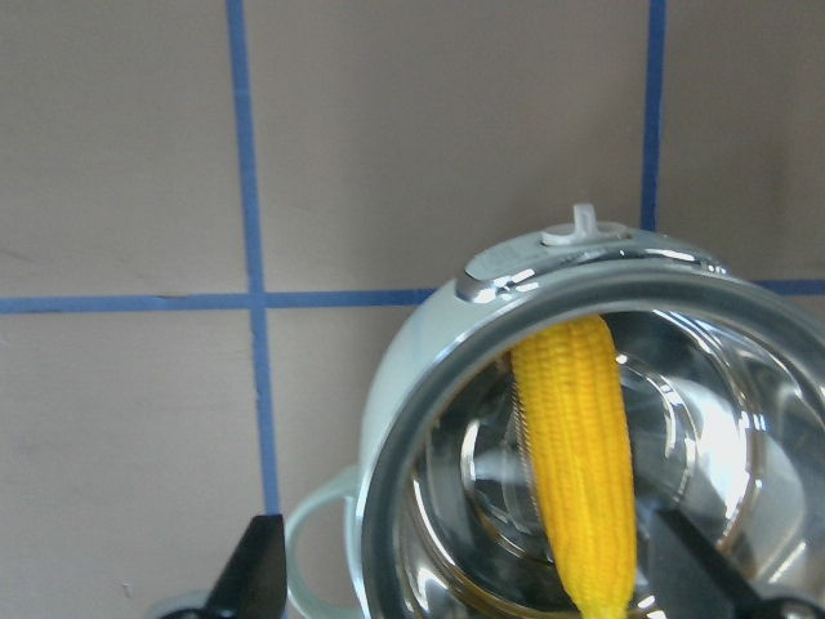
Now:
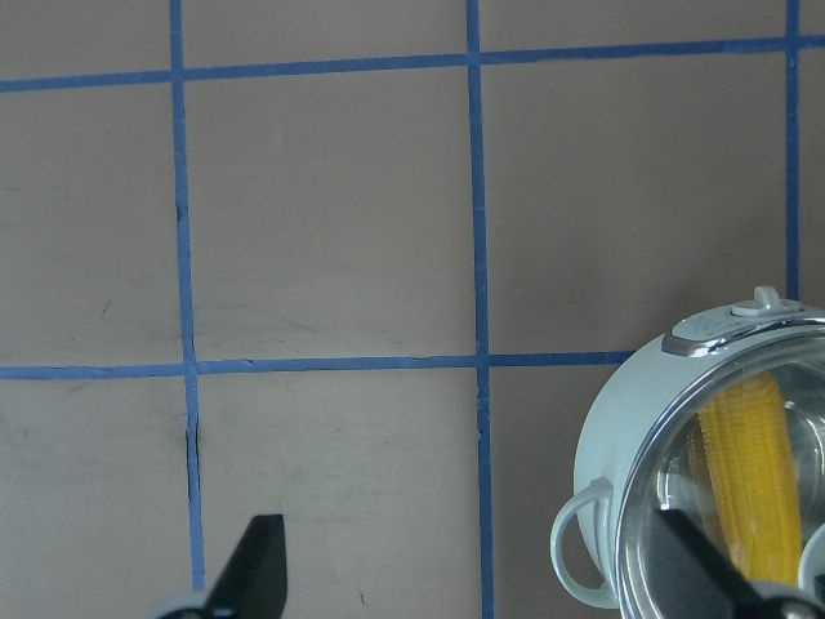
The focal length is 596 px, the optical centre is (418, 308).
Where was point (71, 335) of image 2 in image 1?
out of view
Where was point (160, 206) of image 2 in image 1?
out of view
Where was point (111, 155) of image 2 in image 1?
out of view
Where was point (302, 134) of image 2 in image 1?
out of view
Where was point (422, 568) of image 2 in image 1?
[192, 553]
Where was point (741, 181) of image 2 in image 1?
[591, 63]
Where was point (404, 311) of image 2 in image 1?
[149, 235]
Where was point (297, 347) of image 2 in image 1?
[9, 282]
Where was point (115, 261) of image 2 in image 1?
out of view
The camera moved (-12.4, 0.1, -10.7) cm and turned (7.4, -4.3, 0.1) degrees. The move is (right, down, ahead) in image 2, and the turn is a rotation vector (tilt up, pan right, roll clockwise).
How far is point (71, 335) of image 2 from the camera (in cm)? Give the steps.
Match in image 1: out of view, so can't triangulate
Depth by eye: about 49.9 cm
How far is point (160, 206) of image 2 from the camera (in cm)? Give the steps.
Match in image 1: out of view, so can't triangulate
Depth by eye: about 49.0 cm
